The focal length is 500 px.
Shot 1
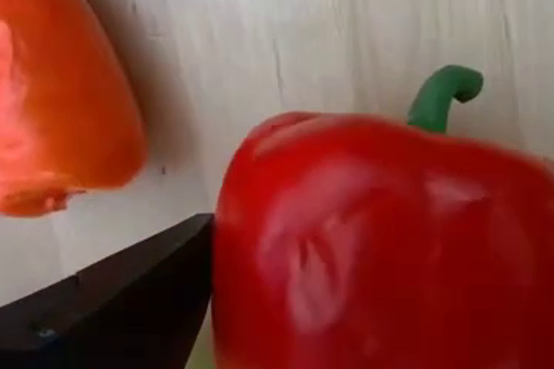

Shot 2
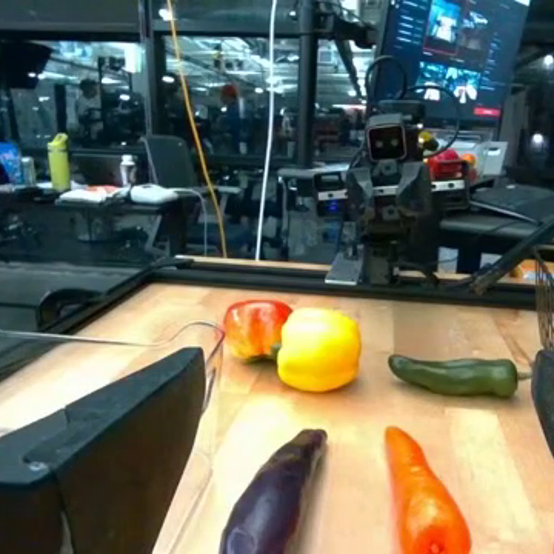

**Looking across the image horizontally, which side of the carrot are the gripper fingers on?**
Left.

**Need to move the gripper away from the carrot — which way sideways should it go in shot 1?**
Right.

